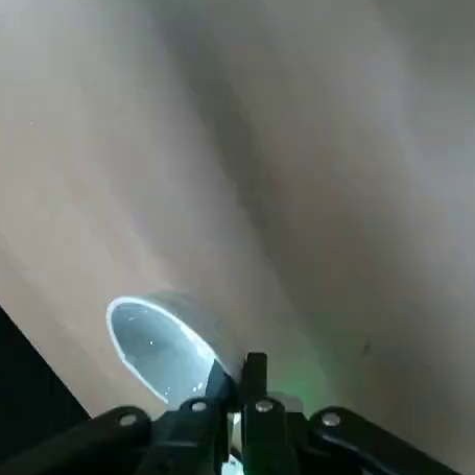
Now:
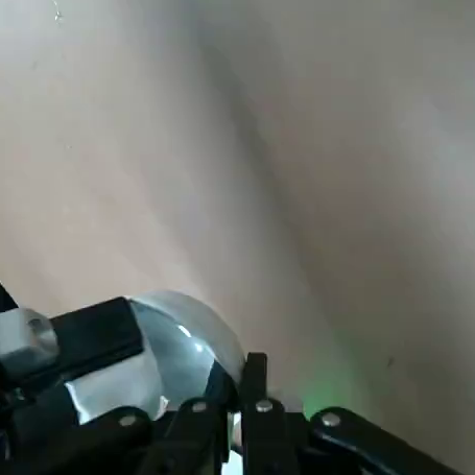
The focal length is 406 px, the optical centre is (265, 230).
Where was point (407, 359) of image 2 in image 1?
[382, 346]
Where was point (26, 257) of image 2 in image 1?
out of view
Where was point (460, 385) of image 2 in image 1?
[435, 372]
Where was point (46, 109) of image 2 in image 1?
[5, 80]
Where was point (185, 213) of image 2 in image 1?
[153, 193]
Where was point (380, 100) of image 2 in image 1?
[354, 68]
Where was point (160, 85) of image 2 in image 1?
[122, 52]
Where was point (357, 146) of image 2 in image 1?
[330, 119]
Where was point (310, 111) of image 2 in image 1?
[280, 80]
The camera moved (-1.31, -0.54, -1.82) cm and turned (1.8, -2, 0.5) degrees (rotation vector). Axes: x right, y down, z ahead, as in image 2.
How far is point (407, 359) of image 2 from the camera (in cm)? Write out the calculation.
In image 1: (382, 346)
Lens distortion: small
Without the rotation = (382, 346) rotated by (-1.8, 2, -0.5) degrees = (400, 360)
Disparity in x = 400 - 407 = -7 px, too small to triangulate
Depth by eye ≈ 35.1 cm
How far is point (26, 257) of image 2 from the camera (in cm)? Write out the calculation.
In image 1: out of view, so can't triangulate
Depth by eye ≈ 76.2 cm
